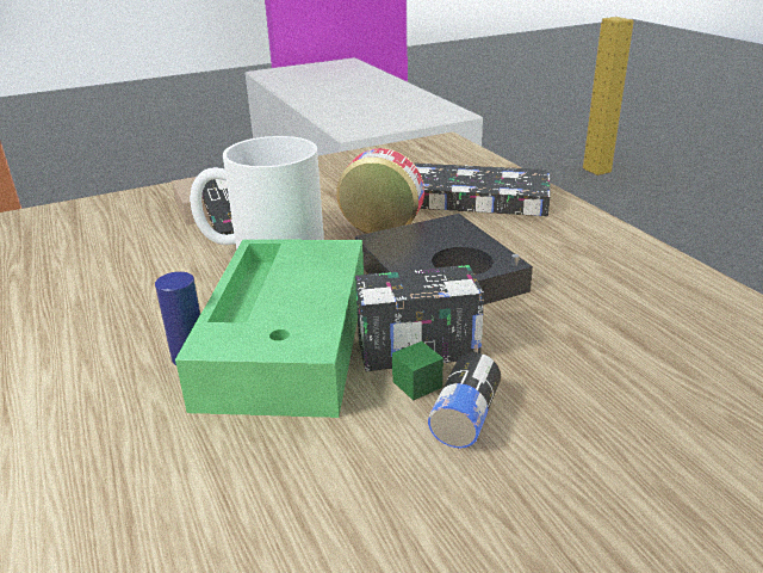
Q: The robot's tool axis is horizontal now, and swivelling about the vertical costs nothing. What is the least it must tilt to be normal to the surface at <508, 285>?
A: Around 0 degrees
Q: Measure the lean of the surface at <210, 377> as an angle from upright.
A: Around 0 degrees
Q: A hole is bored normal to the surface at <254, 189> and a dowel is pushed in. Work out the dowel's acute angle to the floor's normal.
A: Around 90 degrees
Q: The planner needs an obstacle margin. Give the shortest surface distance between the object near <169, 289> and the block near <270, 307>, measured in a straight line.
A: Around 0.5 cm
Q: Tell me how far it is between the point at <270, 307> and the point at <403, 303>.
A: Around 10.0 cm
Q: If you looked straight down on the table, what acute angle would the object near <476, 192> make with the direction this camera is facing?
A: Around 77 degrees
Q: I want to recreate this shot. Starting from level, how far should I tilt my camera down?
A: Around 30 degrees
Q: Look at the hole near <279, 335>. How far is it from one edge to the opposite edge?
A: Around 1.4 cm
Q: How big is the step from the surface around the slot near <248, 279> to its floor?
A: Around 1.8 cm
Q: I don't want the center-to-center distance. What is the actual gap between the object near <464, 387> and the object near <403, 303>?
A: Around 2.7 cm
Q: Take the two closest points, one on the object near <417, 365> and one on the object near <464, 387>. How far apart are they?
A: Around 0.7 cm
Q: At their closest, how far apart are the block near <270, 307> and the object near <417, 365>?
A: Around 3.4 cm
